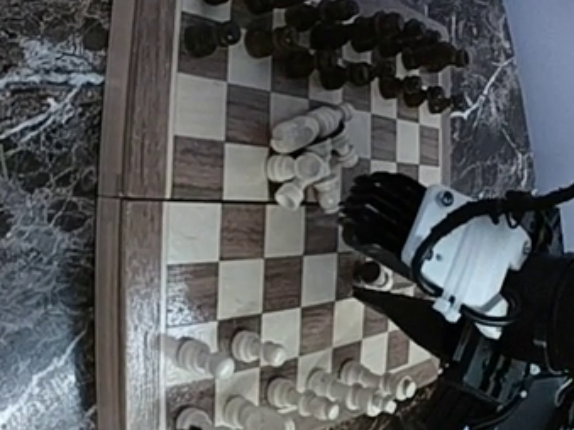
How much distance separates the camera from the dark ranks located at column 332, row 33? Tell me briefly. Roughly 0.319 m from the viewpoint.
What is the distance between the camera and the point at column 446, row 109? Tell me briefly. Roughly 0.422 m from the viewpoint.
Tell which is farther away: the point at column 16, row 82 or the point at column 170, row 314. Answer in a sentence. The point at column 170, row 314 is the farther one.
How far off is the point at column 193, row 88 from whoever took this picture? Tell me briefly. About 0.265 m from the camera.
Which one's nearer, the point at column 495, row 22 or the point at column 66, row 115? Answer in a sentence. It looks like the point at column 66, row 115 is nearer.
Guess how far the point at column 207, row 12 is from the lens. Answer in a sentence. Its depth is about 0.268 m.
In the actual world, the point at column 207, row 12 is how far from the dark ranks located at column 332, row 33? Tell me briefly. About 0.083 m apart.
